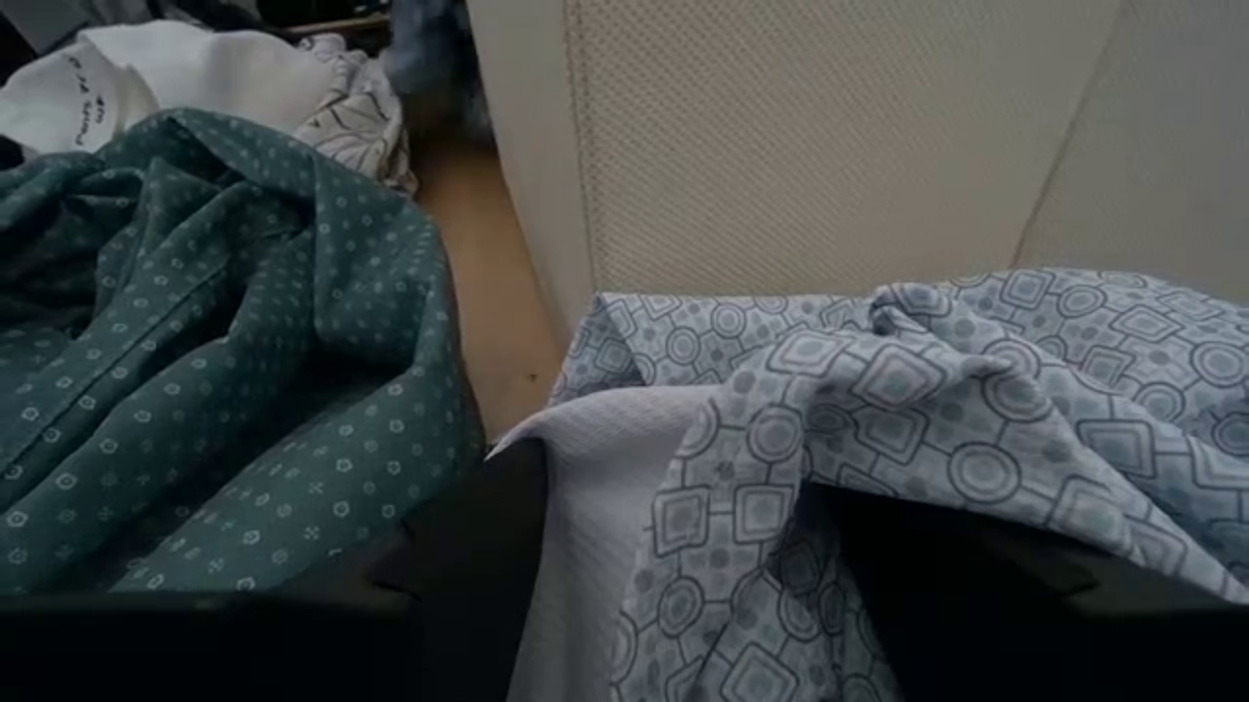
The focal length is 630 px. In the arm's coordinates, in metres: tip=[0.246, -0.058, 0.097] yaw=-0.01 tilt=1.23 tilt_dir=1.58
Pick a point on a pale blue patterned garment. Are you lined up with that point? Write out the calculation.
Pale blue patterned garment: at (1021, 396)
Spot straight below the gripper: (693, 460)
Error right in the image ≈ 0.033 m
Error up in the image ≈ -0.023 m, ignoring height (the point only appears above the landing spot because of the viewpoint)
Image right, in the arm's axes = (cos(yaw), sin(yaw)) = (cos(-0.01), sin(-0.01)) = (1.000, -0.010)
Image up, in the arm's axes = (-sin(yaw), cos(yaw)) = (0.010, 1.000)
Move = error right * image right + error up * image up = 0.033 * (1.000, -0.010) + (-0.023) * (0.010, 1.000) = (0.033, -0.023) m
Goal = tip + move = (0.246, -0.058) + (0.033, -0.023) = (0.279, -0.081) m
Length of the move = sqrt(0.033^2 + (-0.023)^2) = 0.040 m
Lined up (within 0.02 m)? 0.040 >= 0.02, so no
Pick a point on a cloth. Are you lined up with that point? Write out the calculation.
Cloth: at (237, 400)
Spot straight below the gripper: (693, 460)
Error right in the image ≈ -0.128 m
Error up in the image ≈ 0.058 m
Image right, in the arm's axes = (cos(yaw), sin(yaw)) = (cos(-0.01), sin(-0.01)) = (1.000, -0.010)
Image up, in the arm's axes = (-sin(yaw), cos(yaw)) = (0.010, 1.000)
Move = error right * image right + error up * image up = -0.128 * (1.000, -0.010) + 0.058 * (0.010, 1.000) = (-0.127, 0.059) m
Goal = tip + move = (0.246, -0.058) + (-0.127, 0.059) = (0.119, 0.001) m
Length of the move = sqrt((-0.127)^2 + 0.059^2) = 0.140 m
Lined up (within 0.02 m)? 0.140 >= 0.02, so no
